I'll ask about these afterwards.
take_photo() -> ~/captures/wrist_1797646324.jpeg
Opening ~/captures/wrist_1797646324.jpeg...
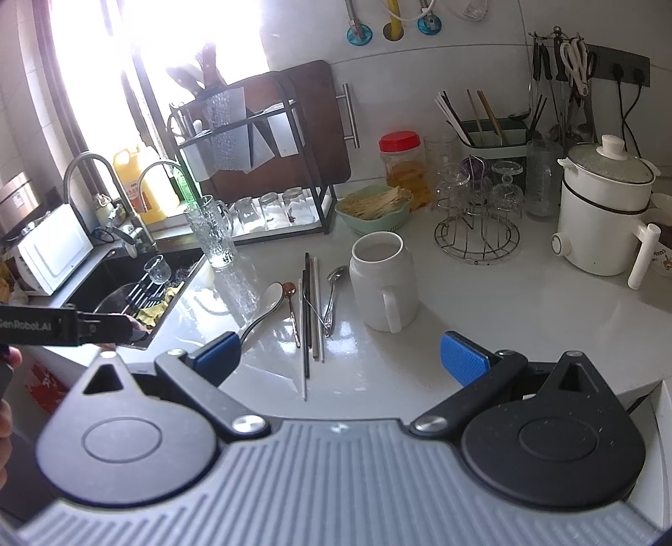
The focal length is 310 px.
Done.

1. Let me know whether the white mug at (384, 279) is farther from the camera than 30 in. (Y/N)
N.
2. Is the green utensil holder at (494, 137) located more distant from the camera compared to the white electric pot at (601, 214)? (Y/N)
Y.
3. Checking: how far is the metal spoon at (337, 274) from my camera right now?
I'd say 21.9 in.
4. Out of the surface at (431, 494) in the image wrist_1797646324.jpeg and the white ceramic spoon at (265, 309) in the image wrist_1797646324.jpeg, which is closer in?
the surface at (431, 494) in the image wrist_1797646324.jpeg
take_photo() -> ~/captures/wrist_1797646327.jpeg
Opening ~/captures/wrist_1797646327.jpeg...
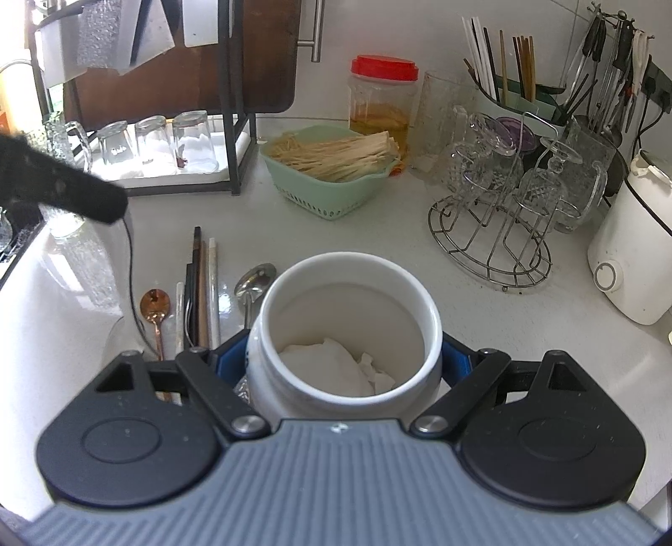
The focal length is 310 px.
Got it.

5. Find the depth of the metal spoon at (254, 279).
10.7 in or so.
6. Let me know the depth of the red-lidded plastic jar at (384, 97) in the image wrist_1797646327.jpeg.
The red-lidded plastic jar at (384, 97) in the image wrist_1797646327.jpeg sits about 14.2 in away.
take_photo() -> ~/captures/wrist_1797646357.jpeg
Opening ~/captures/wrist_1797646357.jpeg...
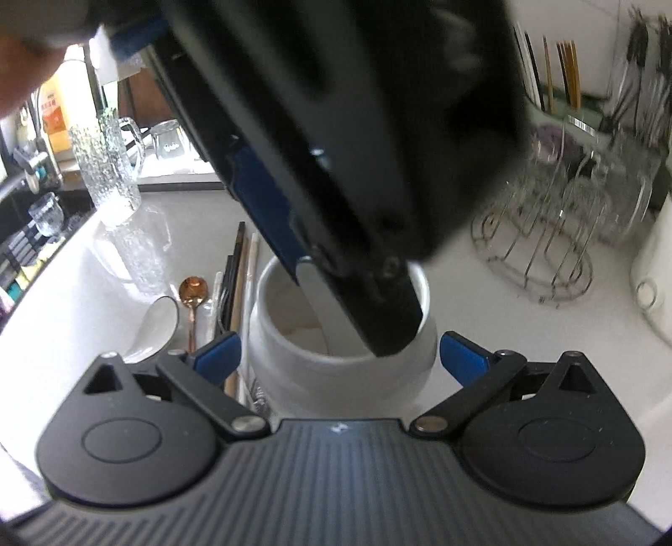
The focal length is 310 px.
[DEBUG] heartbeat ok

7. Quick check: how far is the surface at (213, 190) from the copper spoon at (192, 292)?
It comes to 7.6 in.
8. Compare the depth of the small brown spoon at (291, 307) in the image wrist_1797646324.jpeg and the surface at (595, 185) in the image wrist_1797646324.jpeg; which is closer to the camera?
The surface at (595, 185) in the image wrist_1797646324.jpeg is the nearer one.
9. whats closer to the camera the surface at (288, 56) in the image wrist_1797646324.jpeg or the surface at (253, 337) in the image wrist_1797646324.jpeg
The surface at (253, 337) in the image wrist_1797646324.jpeg is closest.
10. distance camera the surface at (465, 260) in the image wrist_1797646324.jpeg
That's 20.0 in.
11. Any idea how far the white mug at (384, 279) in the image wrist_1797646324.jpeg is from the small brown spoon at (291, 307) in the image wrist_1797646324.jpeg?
It comes to 8.2 in.
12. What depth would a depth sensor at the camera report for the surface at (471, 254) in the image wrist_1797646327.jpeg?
Its depth is about 12.7 in.
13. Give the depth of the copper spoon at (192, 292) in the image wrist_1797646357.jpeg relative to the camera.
Maybe 10.4 in.
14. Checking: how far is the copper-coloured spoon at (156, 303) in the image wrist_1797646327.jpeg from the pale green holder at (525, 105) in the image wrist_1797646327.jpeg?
I'd say 20.5 in.
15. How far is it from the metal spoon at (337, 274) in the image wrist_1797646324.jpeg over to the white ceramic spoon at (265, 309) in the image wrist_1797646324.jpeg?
Estimated: 5.6 in.
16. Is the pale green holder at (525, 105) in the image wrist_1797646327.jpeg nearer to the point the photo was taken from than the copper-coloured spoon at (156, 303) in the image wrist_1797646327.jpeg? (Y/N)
N.
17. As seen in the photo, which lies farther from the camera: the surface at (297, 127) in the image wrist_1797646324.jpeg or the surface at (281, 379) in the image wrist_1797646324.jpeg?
The surface at (297, 127) in the image wrist_1797646324.jpeg lies farther out.
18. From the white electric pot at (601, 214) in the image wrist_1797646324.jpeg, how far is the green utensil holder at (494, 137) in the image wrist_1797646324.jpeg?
Straight line: 12.1 in.
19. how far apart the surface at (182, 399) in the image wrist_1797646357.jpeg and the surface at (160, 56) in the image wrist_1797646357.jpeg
It comes to 3.9 in.
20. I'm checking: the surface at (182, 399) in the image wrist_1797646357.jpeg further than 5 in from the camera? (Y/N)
N.
